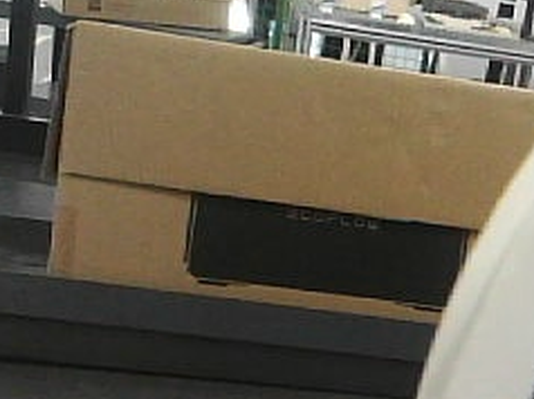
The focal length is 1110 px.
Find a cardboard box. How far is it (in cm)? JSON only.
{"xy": [225, 171], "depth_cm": 93.3}
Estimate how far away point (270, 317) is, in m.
0.939
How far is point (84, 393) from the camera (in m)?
0.906
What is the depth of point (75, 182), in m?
0.917
